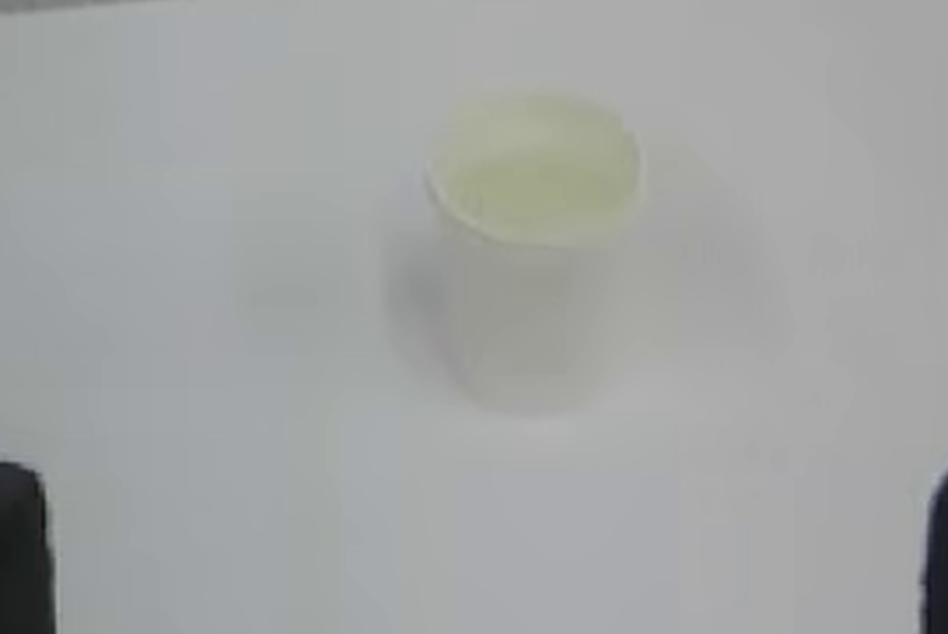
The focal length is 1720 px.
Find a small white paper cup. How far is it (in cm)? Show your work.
Location: (536, 173)
Edge pixels: (535, 96), (535, 411)
Span in the image = 411 - 96 = 315 px
True span ≈ 9.8 cm
Distance = focal length · true span / span in the image = 1720 · 9.8 / 315 = 53.5 cm
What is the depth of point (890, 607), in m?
0.481
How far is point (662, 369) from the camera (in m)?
0.556
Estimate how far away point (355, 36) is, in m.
0.711
